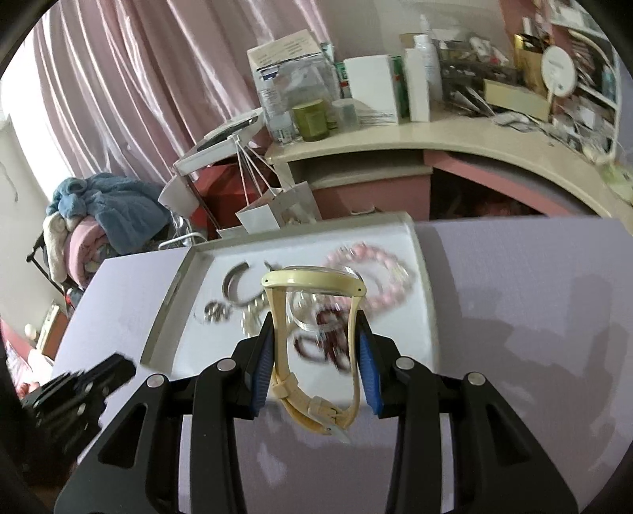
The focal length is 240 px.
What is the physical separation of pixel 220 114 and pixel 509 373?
1.080m

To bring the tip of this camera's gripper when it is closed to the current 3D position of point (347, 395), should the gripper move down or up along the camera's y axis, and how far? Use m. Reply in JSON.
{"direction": "down", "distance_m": 0.072}

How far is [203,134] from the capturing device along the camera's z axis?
824 mm

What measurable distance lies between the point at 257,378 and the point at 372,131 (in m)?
0.586

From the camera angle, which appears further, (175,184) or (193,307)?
(175,184)

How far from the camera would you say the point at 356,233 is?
0.273m

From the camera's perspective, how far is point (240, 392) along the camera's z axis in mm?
66

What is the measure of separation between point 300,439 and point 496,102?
0.844 m

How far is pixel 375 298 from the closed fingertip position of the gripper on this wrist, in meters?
0.101

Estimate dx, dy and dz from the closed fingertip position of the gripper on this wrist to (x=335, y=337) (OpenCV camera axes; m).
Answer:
(0.016, 0.032, 0.072)

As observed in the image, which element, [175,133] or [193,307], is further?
[175,133]

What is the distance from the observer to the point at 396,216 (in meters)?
0.253

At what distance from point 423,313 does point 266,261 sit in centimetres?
18.3

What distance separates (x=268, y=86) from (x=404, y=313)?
556 millimetres

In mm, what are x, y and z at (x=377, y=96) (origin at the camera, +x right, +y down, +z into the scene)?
(147, -387, 482)

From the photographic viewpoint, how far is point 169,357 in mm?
234

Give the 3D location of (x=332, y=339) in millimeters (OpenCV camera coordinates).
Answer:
(15, 70, 200)

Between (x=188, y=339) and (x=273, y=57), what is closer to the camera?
(x=188, y=339)

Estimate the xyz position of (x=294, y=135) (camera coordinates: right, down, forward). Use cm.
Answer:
(-5.4, -30.9, 56.6)

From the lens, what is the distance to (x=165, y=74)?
1.946ft

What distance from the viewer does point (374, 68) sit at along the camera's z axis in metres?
0.428

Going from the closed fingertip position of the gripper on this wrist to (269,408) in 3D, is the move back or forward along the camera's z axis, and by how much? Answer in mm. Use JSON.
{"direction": "forward", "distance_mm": 47}

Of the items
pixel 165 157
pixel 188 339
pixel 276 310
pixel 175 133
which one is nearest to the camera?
pixel 276 310

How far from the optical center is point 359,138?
1.675 feet

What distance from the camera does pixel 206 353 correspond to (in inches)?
9.01

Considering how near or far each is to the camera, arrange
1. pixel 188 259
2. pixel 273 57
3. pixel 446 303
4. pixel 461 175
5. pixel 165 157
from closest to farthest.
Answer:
pixel 446 303 < pixel 188 259 < pixel 461 175 < pixel 273 57 < pixel 165 157

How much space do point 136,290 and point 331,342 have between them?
366 mm
